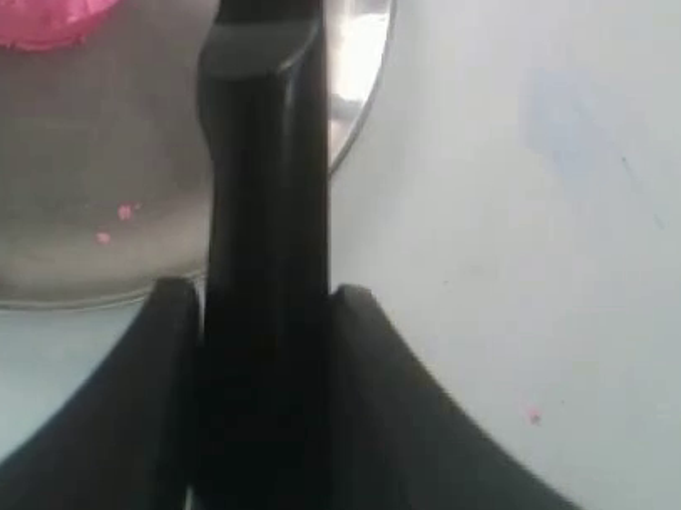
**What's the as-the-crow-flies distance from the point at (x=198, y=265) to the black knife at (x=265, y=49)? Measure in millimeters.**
190

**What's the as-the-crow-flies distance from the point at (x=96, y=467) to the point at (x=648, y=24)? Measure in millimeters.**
438

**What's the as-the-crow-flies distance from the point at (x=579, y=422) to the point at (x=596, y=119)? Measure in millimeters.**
145

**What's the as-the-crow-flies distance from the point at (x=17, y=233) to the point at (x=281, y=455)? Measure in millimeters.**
202

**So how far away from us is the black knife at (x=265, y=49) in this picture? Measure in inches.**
4.4

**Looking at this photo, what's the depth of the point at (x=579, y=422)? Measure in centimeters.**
38.7

